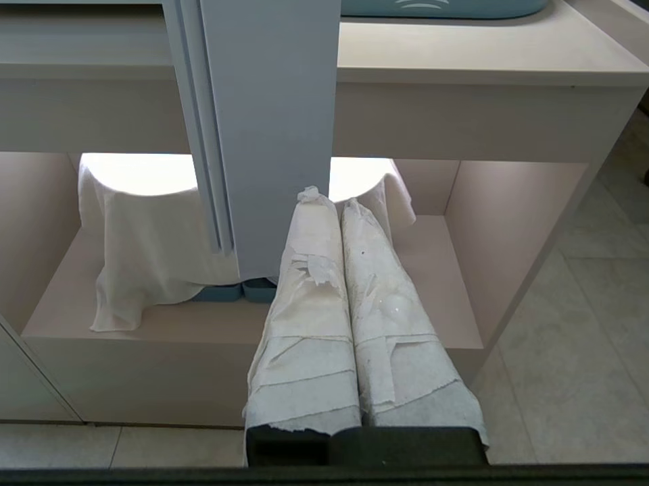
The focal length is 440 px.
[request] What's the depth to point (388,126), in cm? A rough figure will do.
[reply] Roughly 45 centimeters from the viewpoint.
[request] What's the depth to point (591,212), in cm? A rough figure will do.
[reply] Roughly 162 centimeters from the viewpoint.
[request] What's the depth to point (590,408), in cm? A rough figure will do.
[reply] Roughly 114 centimeters from the viewpoint.
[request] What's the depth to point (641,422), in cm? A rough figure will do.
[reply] Roughly 113 centimeters from the viewpoint.
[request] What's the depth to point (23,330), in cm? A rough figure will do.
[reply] Roughly 74 centimeters from the viewpoint.
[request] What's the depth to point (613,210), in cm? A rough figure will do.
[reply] Roughly 164 centimeters from the viewpoint.
